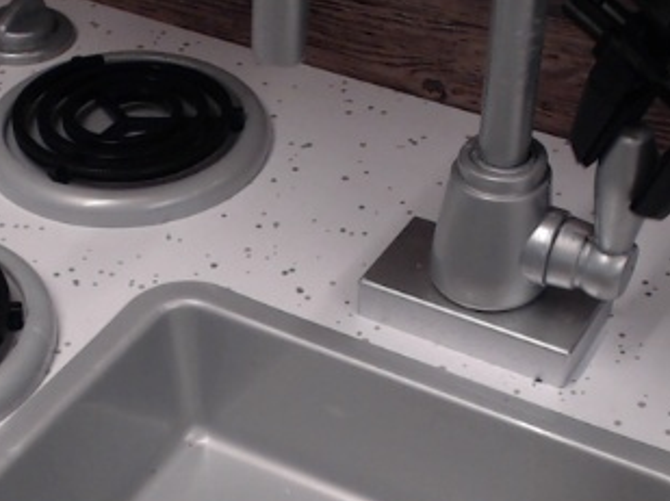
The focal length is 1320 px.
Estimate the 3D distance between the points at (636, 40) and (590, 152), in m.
0.047
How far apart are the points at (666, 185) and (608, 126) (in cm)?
3.0
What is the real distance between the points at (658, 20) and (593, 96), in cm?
3.6
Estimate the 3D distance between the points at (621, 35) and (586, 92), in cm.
2.3
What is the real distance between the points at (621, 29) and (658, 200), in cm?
5.8
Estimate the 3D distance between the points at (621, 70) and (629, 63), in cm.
0.4
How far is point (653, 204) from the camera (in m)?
0.446
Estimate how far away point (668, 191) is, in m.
0.438
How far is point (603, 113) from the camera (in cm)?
43.9
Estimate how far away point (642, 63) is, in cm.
42.3
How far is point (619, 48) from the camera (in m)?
0.421
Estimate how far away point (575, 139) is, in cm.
45.5
